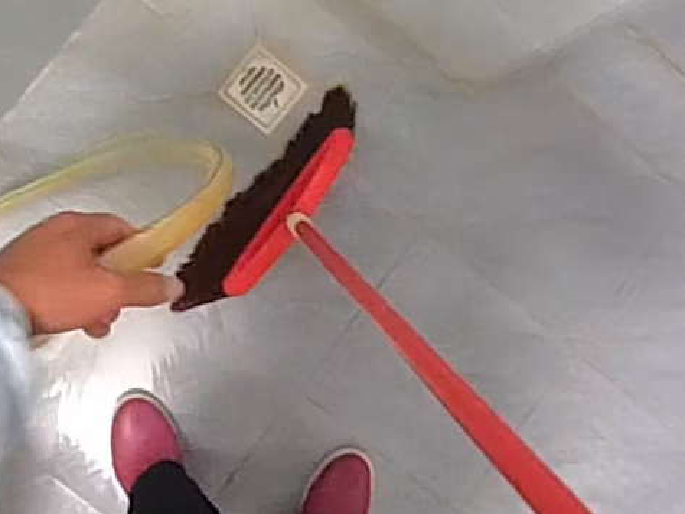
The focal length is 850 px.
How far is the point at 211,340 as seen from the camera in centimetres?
122.1

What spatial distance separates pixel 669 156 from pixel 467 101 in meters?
0.349

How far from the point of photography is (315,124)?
4.054 ft

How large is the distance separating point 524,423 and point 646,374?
0.221 meters

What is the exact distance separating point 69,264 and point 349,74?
0.827 meters

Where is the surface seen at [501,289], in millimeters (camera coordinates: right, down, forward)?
(241, 49, 1297)

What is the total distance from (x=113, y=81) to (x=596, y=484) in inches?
37.04

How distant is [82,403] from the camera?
1190 millimetres

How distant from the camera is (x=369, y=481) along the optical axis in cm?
124.1

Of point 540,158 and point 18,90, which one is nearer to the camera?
point 18,90

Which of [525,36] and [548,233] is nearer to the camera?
[525,36]

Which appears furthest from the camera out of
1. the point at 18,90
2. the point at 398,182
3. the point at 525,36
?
the point at 398,182

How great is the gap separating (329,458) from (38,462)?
415 millimetres

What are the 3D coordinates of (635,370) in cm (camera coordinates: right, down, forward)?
(46.1, 17.8, 135.5)

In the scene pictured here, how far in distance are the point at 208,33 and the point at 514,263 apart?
568mm

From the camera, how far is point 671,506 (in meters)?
1.354

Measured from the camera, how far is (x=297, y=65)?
1225mm

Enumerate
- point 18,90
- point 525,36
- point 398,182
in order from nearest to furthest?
point 525,36 → point 18,90 → point 398,182

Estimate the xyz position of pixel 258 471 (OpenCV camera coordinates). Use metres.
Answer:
(-0.122, 0.310, 1.232)

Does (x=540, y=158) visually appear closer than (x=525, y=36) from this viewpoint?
No

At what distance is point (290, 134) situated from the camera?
124.3 centimetres

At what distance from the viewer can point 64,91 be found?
1.154 metres

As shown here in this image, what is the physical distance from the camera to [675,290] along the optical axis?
1.366 meters
